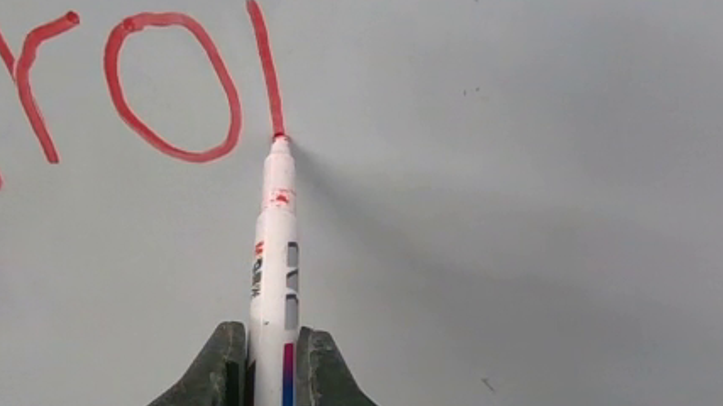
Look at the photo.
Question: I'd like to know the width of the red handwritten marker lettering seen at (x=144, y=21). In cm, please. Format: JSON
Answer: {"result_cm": 2.9}

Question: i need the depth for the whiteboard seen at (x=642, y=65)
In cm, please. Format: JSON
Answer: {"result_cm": 18.9}

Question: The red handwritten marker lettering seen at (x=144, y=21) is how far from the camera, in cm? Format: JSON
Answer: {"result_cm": 16.6}

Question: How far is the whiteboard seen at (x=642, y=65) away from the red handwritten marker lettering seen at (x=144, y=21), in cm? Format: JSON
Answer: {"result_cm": 12.6}

